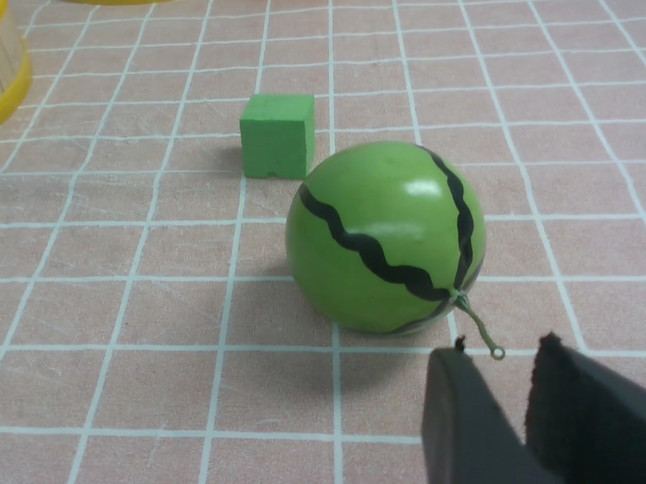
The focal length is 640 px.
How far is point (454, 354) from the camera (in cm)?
10.5
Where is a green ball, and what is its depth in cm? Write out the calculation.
Location: (387, 230)
Opposite edges: (285, 238), (486, 238)
Size in the image = 486 - 285 = 201 px
Physical size: about 7.6 cm
Distance from the camera = focal length * physical size / size in the image = 640 * 7.6 / 201 = 24.2 cm
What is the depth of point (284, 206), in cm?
34.2
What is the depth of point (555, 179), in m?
0.336
